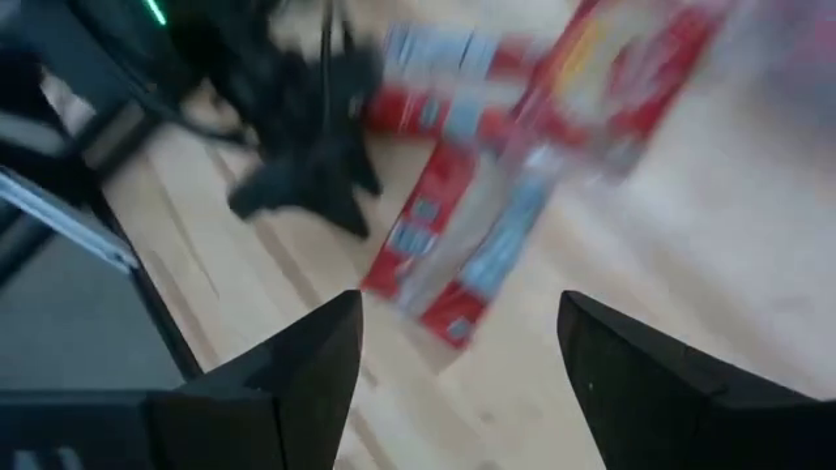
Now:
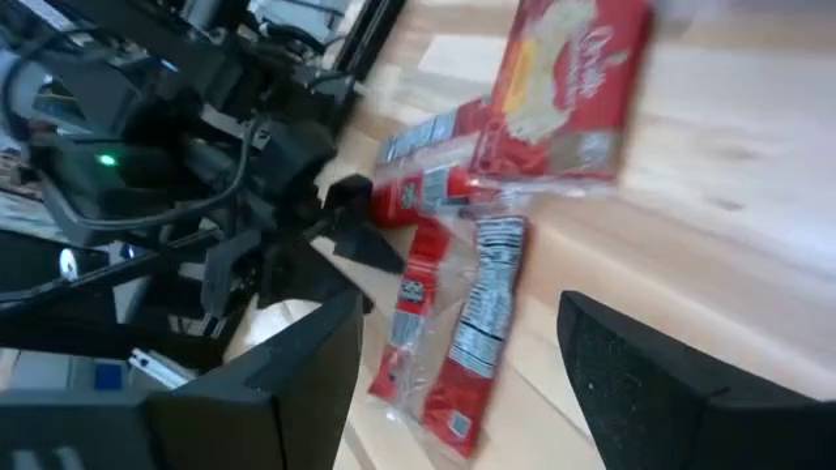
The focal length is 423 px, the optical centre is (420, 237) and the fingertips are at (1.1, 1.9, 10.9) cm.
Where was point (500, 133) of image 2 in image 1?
[549, 102]
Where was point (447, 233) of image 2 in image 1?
[474, 168]
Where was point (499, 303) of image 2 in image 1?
[514, 245]
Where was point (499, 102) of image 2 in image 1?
[556, 66]
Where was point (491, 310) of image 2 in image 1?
[503, 247]
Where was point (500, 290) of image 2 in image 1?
[514, 234]
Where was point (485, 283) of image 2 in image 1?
[504, 226]
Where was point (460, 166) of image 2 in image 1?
[497, 110]
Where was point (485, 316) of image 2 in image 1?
[496, 252]
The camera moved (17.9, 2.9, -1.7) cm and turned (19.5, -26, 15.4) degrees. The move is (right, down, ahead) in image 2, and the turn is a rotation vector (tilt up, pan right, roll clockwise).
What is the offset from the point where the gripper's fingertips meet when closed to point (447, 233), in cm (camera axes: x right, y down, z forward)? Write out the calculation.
In image 1: (474, 168)
Lens distortion: small
With the camera's turn undone = (474, 168) rotated by (-19.5, 26, -15.4) degrees = (692, 271)
Disparity in x = 692 - 447 = 245 px
Pixels from centre = 692 - 420 = 272 px
Depth = (focal length × move right - pixels from centre × move ahead) / disparity = (423 × 17.9 - 272 × (-1.7)) / 245 = (7571.7 - (-462.4)) / 245 = 8034.1 / 245 = 32.8 cm
Right of the camera = (x - centre x) × depth / focal length = (447 - 420) × 32.8 / 423 = 2.1 cm
Down from the camera = (y - centre y) × depth / focal length = (233 - 237) × 32.8 / 423 = -0.3 cm
Offset = (right, down, depth) - fingertips = (2.1, -0.3, 32.8) - (1.1, 1.9, 10.9) = (1.0, -2.2, 21.9) cm
Would closing now pinch that exact spot? no
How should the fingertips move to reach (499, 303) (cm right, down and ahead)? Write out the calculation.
In image 1: (514, 245)
Lens distortion: small
With the camera's turn undone = (514, 245) rotated by (-19.5, 26, -15.4) degrees = (793, 352)
Disparity in x = 793 - 499 = 294 px
Pixels from centre = 793 - 420 = 373 px
Depth = (focal length × move right - pixels from centre × move ahead) / disparity = (423 × 17.9 - 373 × (-1.7)) / 294 = (7571.7 - (-634.1)) / 294 = 8205.8 / 294 = 27.9 cm
Right of the camera = (x - centre x) × depth / focal length = (499 - 420) × 27.9 / 423 = 5.2 cm
Down from the camera = (y - centre y) × depth / focal length = (303 - 237) × 27.9 / 423 = 4.4 cm
Offset = (right, down, depth) - fingertips = (5.2, 4.4, 27.9) - (1.1, 1.9, 10.9) = (4.1, 2.5, 17.0) cm
Would closing now pinch that exact spot? no
